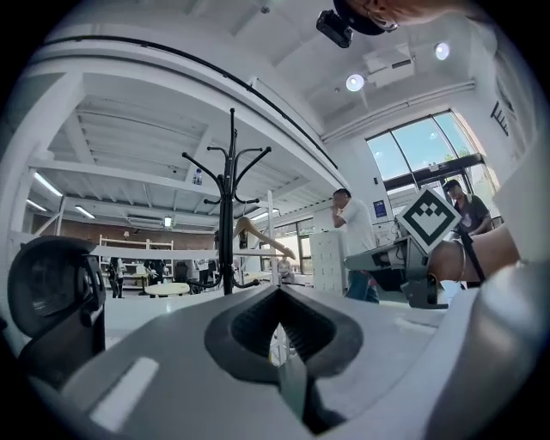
The rack at (227, 234) is how far from the camera in mm? Roughly is fine. Digits only.

441

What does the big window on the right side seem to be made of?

It seems to be made of glass panes set in dark frames.

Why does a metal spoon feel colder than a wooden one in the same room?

Metal conducts heat away from your hand faster than wood does.

Which one is farther, camera-wise: the spot at (381, 129) or the spot at (252, 262)?

spot at (252, 262)

As seen in the photo, which lies farther from the camera: the spot at (220, 256) or the spot at (192, 204)?

spot at (192, 204)

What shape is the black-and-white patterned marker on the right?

A square, tilted like a diamond

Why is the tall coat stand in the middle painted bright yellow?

It isn't yellow; it's black.

